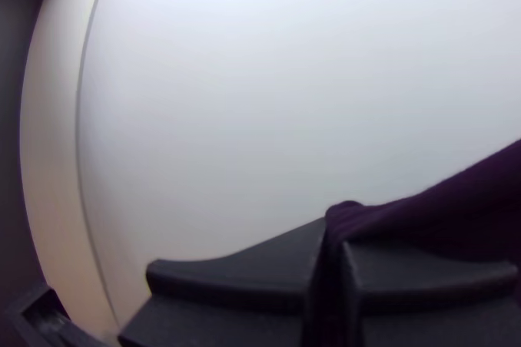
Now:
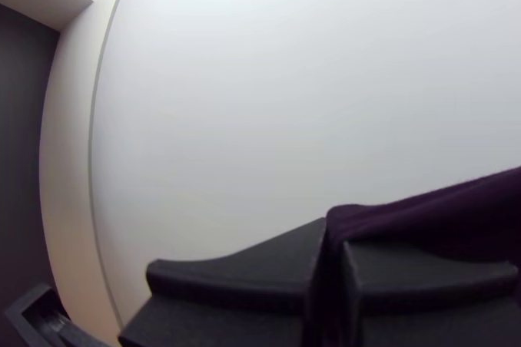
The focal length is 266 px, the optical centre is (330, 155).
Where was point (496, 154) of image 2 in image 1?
[411, 116]
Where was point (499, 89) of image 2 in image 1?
[421, 68]
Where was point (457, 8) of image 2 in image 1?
[399, 1]
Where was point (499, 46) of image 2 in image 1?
[429, 35]
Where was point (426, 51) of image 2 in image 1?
[366, 32]
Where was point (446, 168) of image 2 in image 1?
[370, 122]
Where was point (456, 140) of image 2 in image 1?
[379, 102]
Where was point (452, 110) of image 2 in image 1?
[379, 80]
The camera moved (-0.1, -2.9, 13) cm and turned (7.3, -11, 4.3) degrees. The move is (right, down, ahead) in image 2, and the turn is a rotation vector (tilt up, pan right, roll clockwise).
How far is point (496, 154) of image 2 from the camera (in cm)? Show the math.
In image 1: (411, 116)
Lens distortion: too large to triangulate
Depth by eye ≈ 36.2 cm
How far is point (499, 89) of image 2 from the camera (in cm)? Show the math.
In image 1: (421, 68)
Lens distortion: too large to triangulate
Depth by eye ≈ 36.9 cm
